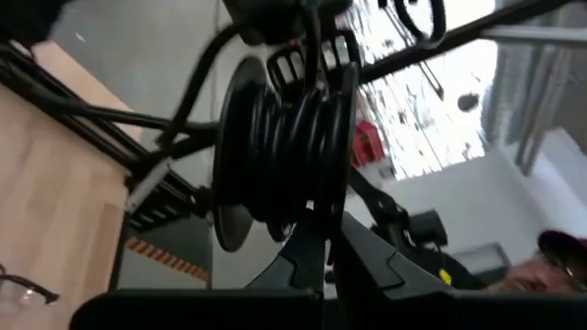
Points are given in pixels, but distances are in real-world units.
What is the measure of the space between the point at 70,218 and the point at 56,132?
6.77 inches

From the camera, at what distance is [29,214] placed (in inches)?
20.08

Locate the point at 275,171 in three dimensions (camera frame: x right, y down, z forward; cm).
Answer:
(-0.6, 0.2, 10.6)

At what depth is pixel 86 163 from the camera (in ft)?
2.12

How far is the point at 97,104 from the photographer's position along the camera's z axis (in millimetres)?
704

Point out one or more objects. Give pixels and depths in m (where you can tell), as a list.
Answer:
- reel (272, 138): 0.106 m
- black cord (293, 129)

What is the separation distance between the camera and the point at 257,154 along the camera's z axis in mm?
107

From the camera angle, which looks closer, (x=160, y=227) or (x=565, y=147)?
(x=160, y=227)

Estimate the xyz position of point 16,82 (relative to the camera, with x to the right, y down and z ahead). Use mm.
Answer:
(-483, -145, 554)

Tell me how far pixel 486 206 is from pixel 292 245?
3410 millimetres

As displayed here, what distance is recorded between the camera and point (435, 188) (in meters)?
3.30

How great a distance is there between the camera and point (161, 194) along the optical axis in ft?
2.76

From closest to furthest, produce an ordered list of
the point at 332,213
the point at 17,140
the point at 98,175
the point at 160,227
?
the point at 332,213 → the point at 17,140 → the point at 98,175 → the point at 160,227

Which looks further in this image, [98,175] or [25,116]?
[98,175]

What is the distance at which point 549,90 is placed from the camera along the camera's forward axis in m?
2.64

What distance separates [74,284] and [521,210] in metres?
3.30

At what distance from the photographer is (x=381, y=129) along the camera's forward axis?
3.65 metres

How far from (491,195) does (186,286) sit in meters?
3.04
